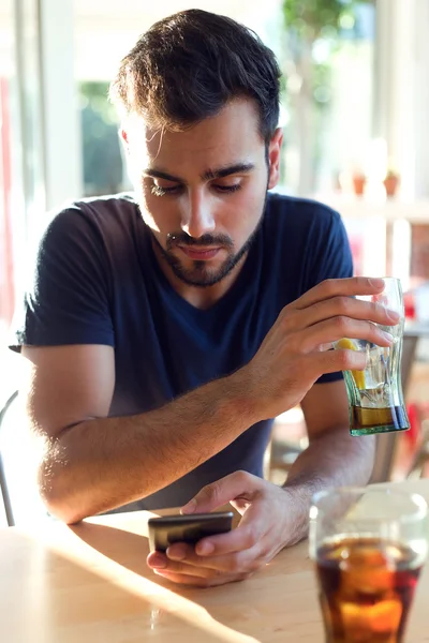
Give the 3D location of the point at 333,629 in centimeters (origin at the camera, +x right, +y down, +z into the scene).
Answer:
(10, 26, 73)

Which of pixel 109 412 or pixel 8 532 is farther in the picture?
pixel 109 412

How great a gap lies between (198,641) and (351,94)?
3.87 m

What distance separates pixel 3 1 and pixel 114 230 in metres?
1.94

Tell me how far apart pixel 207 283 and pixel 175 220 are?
146mm

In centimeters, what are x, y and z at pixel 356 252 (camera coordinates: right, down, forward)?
(76, -37, 459)

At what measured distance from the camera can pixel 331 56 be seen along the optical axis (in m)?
4.25

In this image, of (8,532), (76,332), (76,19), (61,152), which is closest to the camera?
(8,532)

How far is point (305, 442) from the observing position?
3863 mm

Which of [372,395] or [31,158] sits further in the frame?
[31,158]

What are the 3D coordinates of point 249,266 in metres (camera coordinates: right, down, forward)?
(0.07, -0.11, 1.71)

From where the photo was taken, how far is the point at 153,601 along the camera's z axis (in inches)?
38.2

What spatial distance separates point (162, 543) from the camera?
3.34 ft

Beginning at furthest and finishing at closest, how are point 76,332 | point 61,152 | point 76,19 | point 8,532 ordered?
point 76,19 > point 61,152 > point 76,332 > point 8,532

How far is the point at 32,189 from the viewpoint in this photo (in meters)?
3.26

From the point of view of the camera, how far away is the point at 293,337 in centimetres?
119

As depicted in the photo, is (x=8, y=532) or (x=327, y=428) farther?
(x=327, y=428)

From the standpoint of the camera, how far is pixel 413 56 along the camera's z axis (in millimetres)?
4223

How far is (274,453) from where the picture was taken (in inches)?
136

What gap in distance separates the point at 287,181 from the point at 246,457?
285cm

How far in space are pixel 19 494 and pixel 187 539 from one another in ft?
7.07

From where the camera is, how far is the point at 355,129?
14.5 feet

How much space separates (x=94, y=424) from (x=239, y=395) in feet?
0.82
